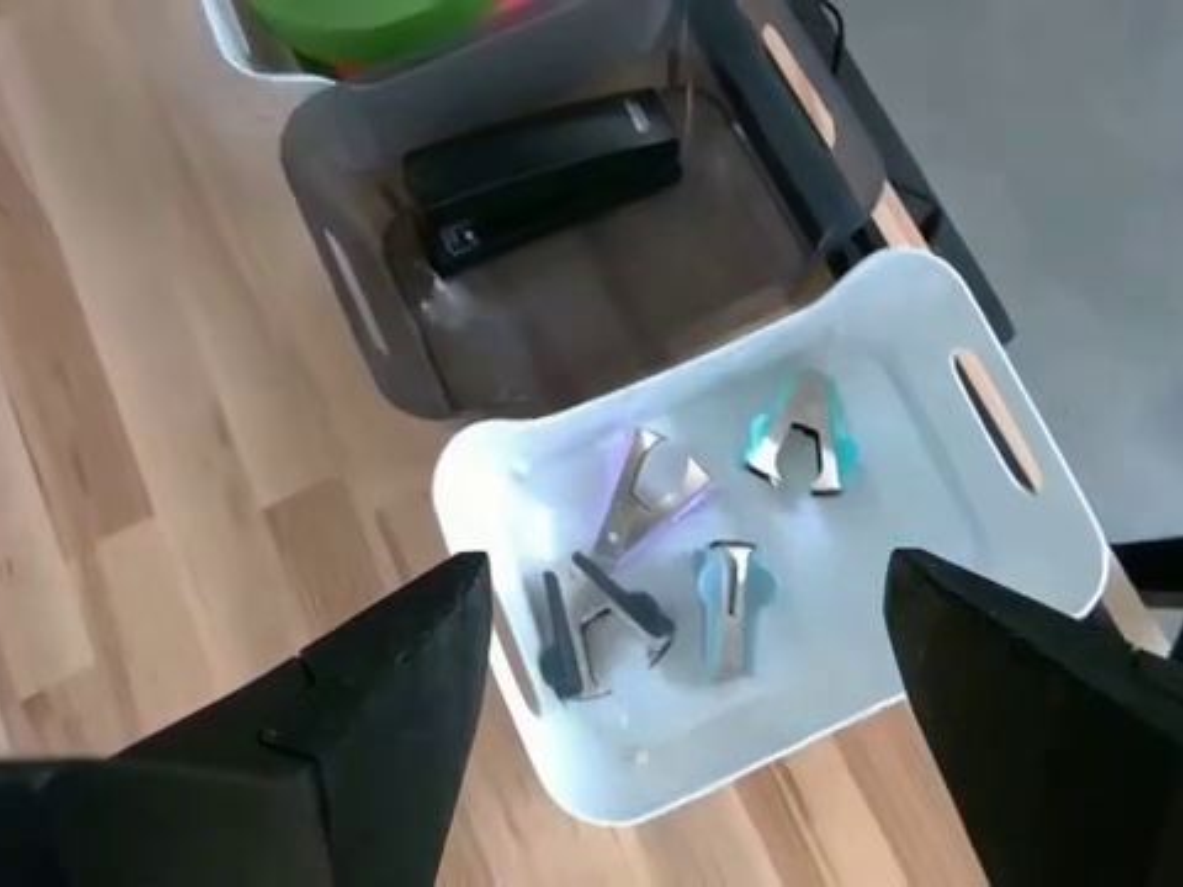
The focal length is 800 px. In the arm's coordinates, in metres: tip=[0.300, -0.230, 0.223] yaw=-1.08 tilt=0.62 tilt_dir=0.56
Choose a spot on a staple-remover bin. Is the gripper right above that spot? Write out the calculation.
Staple-remover bin: at (683, 592)
Going straight down, the gripper lands at: (677, 631)
Gap right in the image ≈ 0.003 m
Gap up in the image ≈ 0.016 m
Image right, in the arm's axes = (cos(yaw), sin(yaw)) = (cos(-1.08), sin(-1.08)) = (0.471, -0.882)
Image up, in the arm's axes = (-sin(yaw), cos(yaw)) = (0.882, 0.471)
Move = gap right * image right + gap up * image up = 0.003 * (0.471, -0.882) + 0.016 * (0.882, 0.471) = (0.016, 0.005) m
Target = tip + move = (0.300, -0.230) + (0.016, 0.005) = (0.316, -0.225) m
Length of the move = sqrt(0.016^2 + 0.005^2) = 0.017 m
Lined up (within 0.02 m)? 0.017 < 0.02, so yes
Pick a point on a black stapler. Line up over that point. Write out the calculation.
Black stapler: at (538, 171)
Going straight down, the gripper lands at: (677, 631)
Gap right in the image ≈ -0.055 m
Gap up in the image ≈ 0.181 m
Image right, in the arm's axes = (cos(yaw), sin(yaw)) = (cos(-1.08), sin(-1.08)) = (0.471, -0.882)
Image up, in the arm's axes = (-sin(yaw), cos(yaw)) = (0.882, 0.471)
Move = gap right * image right + gap up * image up = -0.055 * (0.471, -0.882) + 0.181 * (0.882, 0.471) = (0.134, 0.134) m
Target = tip + move = (0.300, -0.230) + (0.134, 0.134) = (0.434, -0.096) m
Length of the move = sqrt(0.134^2 + 0.134^2) = 0.190 m
Already lined up (within 0.02 m)? 0.190 >= 0.02, so no
